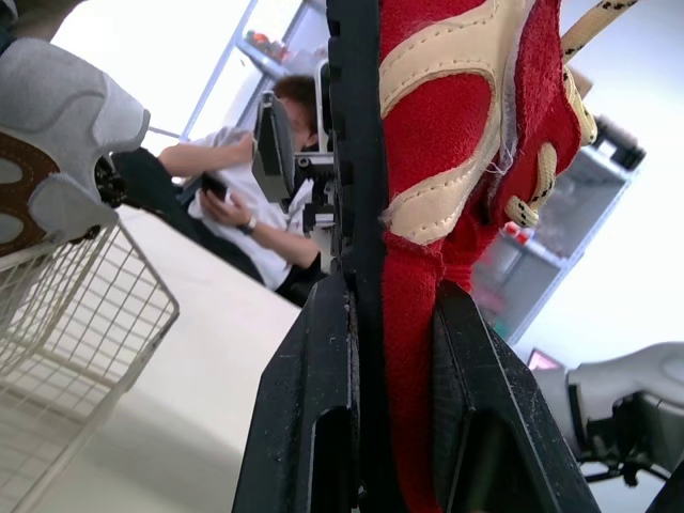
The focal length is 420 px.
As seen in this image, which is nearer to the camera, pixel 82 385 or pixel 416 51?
pixel 416 51

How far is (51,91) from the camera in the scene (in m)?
0.166

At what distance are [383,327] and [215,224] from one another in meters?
1.169

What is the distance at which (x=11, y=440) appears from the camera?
0.840 ft

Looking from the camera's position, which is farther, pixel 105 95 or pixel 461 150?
pixel 105 95

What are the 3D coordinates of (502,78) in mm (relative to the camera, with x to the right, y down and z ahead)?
(31, -35, 83)

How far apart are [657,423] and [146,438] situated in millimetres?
349

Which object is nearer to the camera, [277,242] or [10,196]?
[10,196]

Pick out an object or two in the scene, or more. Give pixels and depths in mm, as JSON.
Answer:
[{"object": "seated person", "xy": [241, 197], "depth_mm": 1229}]

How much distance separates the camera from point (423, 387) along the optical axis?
0.246 feet

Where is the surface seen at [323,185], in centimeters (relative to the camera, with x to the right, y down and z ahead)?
(-1.1, -3.6, 21.8)

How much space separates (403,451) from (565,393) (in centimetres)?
27.5

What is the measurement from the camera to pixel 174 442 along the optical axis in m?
0.327

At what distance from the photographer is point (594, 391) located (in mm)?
289

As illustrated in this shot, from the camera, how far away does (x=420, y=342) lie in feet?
0.247

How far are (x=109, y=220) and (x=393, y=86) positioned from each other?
6.87 inches

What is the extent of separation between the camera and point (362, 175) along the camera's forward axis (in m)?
0.087

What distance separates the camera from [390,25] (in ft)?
0.282
